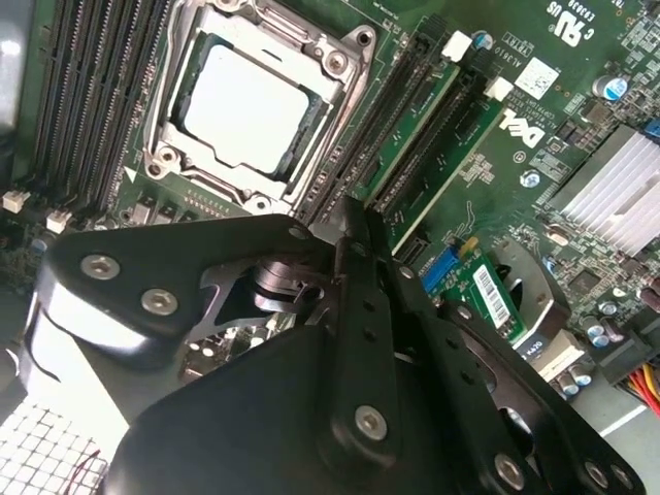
Going straight from the CPU socket at column 249, row 103 to the spot at column 210, row 301 covers 9.8 cm.
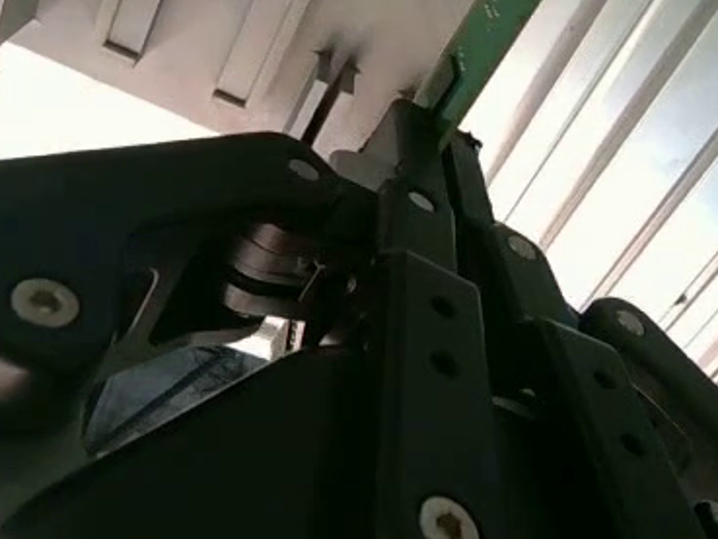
Going straight from the spot at column 312, row 104 to the spot at column 347, row 34 covers 3.1 cm.
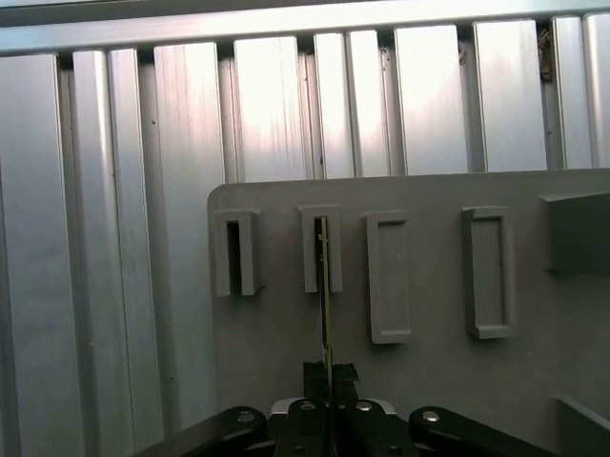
Going straight from the spot at column 554, row 314 to the grey holder tray at column 266, row 352 covers 13.7 cm.
